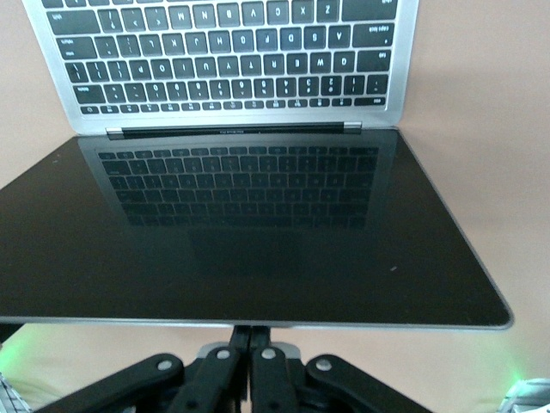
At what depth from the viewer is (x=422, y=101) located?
28.8 cm

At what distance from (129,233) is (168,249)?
3.2 cm

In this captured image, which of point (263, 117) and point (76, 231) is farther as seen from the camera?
point (263, 117)

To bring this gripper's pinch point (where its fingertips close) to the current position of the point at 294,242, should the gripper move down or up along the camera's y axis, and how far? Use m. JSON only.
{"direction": "up", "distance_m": 0.041}

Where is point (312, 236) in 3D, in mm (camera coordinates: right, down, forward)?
(19, 16, 184)

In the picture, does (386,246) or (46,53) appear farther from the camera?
(46,53)

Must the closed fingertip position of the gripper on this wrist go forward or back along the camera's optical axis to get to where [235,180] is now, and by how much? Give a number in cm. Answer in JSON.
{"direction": "forward", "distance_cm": 7.4}

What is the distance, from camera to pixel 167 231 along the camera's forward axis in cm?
19.3

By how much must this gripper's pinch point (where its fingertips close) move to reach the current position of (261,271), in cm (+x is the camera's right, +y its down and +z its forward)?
(0.3, -2.8, 0.0)

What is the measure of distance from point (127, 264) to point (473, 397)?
59.0 cm

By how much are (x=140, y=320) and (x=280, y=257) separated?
7.1 centimetres

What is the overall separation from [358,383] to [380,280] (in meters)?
0.06

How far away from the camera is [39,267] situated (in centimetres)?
17.4

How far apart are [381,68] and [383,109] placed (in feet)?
0.11

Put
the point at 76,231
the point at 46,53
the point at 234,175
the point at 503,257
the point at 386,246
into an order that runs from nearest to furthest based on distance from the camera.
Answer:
the point at 386,246
the point at 76,231
the point at 234,175
the point at 46,53
the point at 503,257

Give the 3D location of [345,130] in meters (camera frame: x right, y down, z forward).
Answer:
(0.061, -0.069, 0.297)

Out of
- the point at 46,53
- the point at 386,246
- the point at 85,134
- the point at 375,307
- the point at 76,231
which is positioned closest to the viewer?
the point at 375,307

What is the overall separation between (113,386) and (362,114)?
26.4cm

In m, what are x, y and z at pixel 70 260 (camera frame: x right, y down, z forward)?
(-0.112, 0.028, 0.178)

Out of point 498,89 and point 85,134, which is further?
point 85,134

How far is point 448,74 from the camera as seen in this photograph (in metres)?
0.28

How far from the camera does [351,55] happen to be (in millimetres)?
264

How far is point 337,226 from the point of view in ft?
0.62

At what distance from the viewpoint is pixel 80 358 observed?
520 mm

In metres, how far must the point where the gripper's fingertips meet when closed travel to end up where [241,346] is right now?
0.04

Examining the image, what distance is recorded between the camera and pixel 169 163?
0.863 feet

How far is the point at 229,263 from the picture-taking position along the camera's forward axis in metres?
0.17
